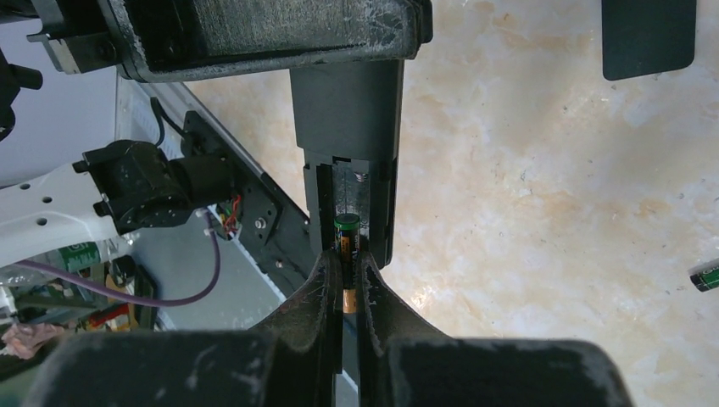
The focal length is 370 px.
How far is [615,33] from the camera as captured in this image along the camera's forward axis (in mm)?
194

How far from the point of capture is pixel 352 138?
12.7cm

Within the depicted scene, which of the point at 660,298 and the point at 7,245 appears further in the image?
the point at 7,245

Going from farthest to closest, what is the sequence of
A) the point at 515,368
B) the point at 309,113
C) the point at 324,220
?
the point at 324,220 → the point at 309,113 → the point at 515,368

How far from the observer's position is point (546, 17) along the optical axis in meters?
0.216

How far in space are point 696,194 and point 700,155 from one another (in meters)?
0.021

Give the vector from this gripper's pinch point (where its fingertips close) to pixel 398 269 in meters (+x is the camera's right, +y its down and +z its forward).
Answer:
(0.039, 0.038, 0.190)

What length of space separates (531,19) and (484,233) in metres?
0.146

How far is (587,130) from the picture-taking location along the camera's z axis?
21.9 cm

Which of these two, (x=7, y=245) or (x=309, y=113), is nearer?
(x=309, y=113)

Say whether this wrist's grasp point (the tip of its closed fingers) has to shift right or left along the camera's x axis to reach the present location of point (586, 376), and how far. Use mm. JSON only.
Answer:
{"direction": "right", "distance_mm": 24}

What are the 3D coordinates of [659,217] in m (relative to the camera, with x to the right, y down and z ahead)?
(0.172, 0.007, 0.208)

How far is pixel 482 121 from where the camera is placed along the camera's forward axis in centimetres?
25.6

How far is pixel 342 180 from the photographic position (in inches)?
5.58

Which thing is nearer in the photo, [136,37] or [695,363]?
[136,37]

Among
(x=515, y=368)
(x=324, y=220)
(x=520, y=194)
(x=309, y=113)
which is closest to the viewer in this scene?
(x=515, y=368)

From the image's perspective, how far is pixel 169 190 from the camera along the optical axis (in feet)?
1.186

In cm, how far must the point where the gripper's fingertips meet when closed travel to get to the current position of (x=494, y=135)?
15.9

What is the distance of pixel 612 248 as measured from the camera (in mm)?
227

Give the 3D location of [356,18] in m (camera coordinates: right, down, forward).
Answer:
(-0.001, -0.049, 0.096)

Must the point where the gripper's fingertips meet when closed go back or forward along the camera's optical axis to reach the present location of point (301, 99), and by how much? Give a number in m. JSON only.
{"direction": "back", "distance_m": 0.023}

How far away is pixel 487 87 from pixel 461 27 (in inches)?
1.77

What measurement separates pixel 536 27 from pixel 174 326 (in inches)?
30.52

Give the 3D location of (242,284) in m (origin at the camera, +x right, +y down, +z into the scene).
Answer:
(-0.164, 0.110, 0.514)

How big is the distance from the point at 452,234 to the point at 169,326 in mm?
681

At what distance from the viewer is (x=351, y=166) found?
0.446ft

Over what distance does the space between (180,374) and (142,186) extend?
37.2 centimetres
